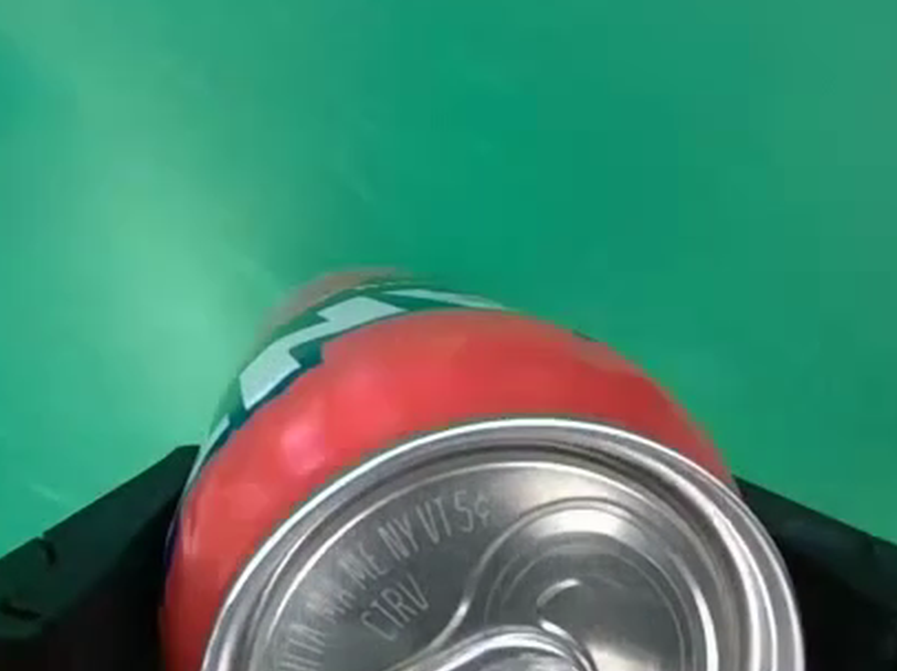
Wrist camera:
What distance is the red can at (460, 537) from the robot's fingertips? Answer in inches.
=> 1.8in.
